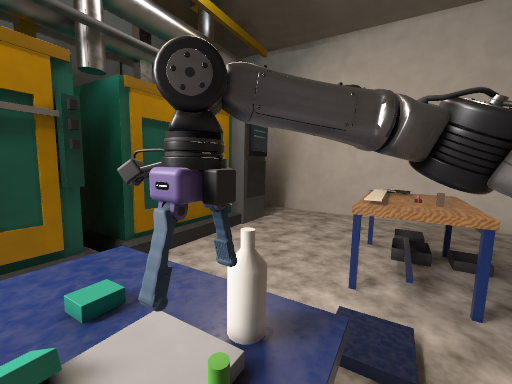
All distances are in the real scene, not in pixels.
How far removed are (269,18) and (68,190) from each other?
208.43 inches

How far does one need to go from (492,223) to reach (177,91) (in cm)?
262.5

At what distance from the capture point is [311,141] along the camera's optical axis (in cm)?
665.9

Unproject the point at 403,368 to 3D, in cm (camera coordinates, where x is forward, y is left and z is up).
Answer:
(146.1, -88.3, -105.7)

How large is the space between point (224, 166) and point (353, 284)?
270.9cm

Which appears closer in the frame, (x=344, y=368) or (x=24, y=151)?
(x=344, y=368)

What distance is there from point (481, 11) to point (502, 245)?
445.5 cm

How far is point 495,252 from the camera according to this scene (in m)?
3.765

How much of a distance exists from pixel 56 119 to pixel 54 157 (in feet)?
1.293

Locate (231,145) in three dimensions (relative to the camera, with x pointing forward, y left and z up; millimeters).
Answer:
(5120, 514, 976)

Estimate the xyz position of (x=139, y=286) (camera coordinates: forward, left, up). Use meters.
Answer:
(0.845, 0.404, -0.327)

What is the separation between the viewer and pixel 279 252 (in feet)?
11.732

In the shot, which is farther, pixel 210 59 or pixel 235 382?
pixel 235 382

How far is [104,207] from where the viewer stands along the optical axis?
3.453 metres

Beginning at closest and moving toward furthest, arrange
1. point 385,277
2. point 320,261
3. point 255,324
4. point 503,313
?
point 255,324 → point 503,313 → point 385,277 → point 320,261

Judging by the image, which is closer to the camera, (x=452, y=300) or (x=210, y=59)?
(x=210, y=59)

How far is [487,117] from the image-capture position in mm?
237

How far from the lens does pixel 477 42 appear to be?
480.4cm

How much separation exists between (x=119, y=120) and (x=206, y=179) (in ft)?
11.229

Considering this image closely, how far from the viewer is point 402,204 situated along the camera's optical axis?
8.688 feet

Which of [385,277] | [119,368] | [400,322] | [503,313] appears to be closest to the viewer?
[119,368]

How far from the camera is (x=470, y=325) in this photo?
2.011 meters

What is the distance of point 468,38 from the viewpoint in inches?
191.53
